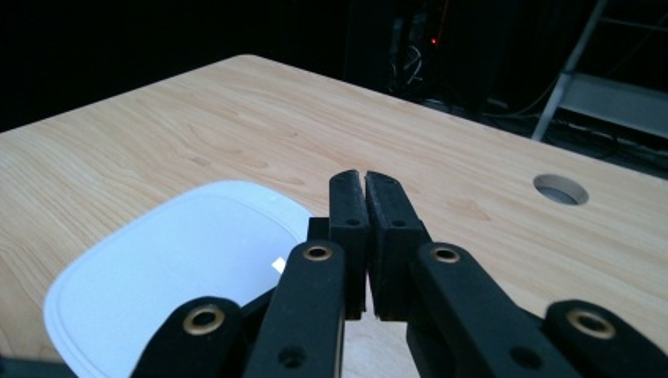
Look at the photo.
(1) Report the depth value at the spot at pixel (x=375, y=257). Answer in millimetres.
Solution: 81 millimetres
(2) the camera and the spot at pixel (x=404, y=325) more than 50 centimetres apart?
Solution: no
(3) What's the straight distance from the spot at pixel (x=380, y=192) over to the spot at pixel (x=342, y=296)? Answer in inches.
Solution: 1.6 inches
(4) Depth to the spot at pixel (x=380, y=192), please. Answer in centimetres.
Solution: 9.4 centimetres
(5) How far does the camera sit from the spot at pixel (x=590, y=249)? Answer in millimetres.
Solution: 282 millimetres
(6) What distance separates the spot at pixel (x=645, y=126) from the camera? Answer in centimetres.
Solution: 128.4 centimetres
